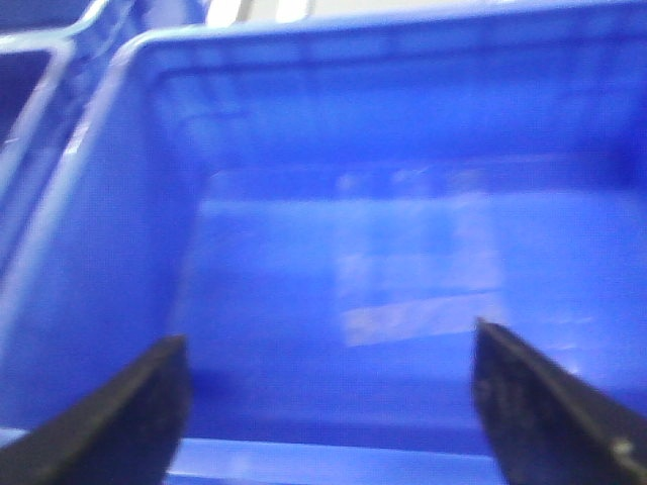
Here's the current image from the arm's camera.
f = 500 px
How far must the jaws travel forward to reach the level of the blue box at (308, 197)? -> 36.8 centimetres
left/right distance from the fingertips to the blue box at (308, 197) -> left by 1.7 centimetres
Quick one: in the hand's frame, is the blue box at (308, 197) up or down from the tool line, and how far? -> down by 6.9 centimetres
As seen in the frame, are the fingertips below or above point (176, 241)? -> below
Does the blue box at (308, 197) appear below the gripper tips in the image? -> no
